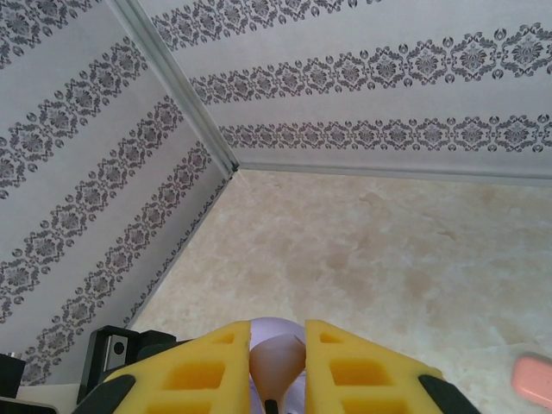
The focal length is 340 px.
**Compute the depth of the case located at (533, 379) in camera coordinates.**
0.362 meters

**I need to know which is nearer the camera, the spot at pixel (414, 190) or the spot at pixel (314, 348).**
the spot at pixel (314, 348)

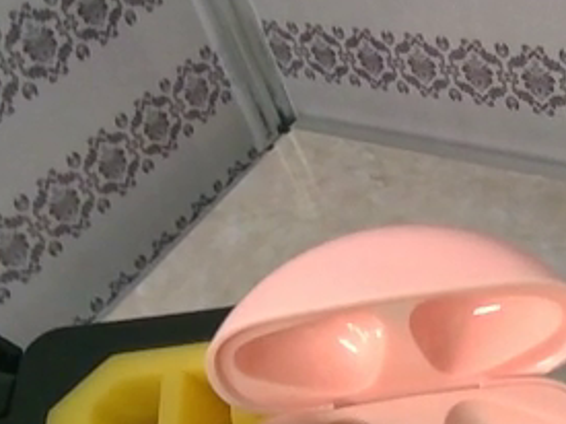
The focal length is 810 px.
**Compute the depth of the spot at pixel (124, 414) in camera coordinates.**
0.124 meters

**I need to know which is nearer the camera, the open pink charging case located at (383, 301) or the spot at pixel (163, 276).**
the open pink charging case located at (383, 301)

